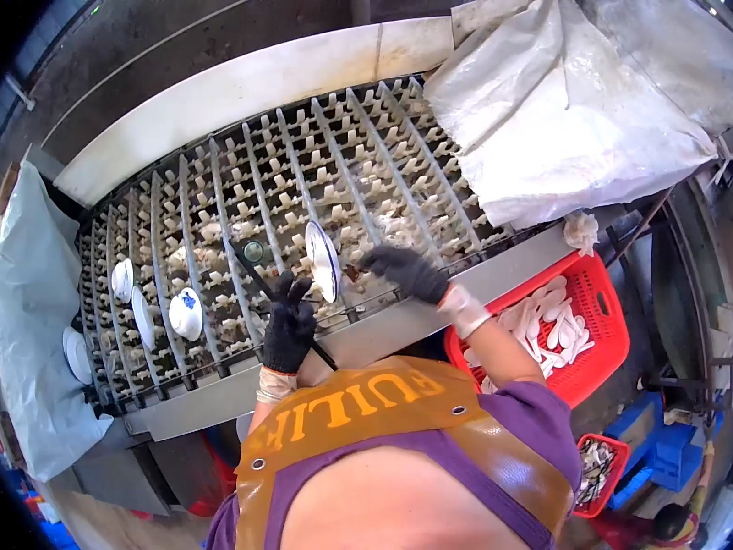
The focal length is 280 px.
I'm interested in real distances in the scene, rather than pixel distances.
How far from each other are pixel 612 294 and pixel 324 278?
774 mm

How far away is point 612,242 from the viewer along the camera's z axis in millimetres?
1181

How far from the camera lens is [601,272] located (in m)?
0.587

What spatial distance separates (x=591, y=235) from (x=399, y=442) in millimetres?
669

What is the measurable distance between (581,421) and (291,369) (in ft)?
6.027

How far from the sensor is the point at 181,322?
19.29 inches

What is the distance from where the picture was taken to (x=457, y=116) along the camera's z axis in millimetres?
631

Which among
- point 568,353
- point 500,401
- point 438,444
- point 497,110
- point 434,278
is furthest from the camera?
point 568,353

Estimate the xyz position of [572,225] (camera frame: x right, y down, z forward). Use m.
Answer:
(0.494, -0.121, 0.540)

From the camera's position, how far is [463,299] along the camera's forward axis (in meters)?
0.399

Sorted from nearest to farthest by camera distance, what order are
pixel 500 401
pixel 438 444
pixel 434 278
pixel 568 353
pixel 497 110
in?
pixel 438 444 → pixel 500 401 → pixel 434 278 → pixel 497 110 → pixel 568 353

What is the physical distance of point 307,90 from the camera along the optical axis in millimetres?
614

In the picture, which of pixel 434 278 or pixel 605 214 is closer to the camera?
pixel 434 278

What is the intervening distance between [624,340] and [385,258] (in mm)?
775

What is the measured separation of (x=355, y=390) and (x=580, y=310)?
801 mm

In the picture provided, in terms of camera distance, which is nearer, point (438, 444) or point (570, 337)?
point (438, 444)

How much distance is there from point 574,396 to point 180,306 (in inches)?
38.91

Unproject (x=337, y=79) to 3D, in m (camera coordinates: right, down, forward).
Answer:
(-0.086, -0.509, 0.604)

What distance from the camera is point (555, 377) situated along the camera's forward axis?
25.97 inches

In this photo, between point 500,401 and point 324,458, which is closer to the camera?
point 324,458

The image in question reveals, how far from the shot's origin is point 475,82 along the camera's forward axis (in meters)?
0.582

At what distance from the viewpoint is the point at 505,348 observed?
0.394m

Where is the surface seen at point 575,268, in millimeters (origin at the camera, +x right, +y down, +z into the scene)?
(620, -17, 674)
